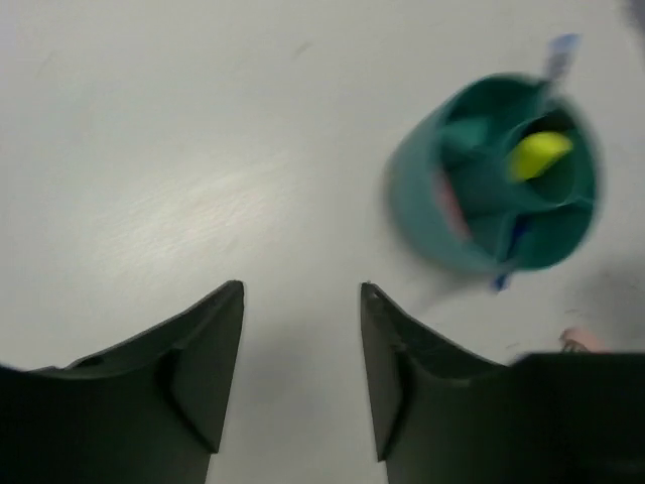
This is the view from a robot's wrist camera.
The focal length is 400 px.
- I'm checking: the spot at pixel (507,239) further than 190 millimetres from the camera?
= yes
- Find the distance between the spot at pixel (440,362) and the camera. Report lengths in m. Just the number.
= 0.074
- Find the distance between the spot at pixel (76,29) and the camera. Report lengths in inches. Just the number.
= 12.3
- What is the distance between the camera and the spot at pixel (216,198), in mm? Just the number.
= 329
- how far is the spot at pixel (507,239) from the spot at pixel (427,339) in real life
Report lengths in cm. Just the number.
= 22.4
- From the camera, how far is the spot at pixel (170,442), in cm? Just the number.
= 7.6
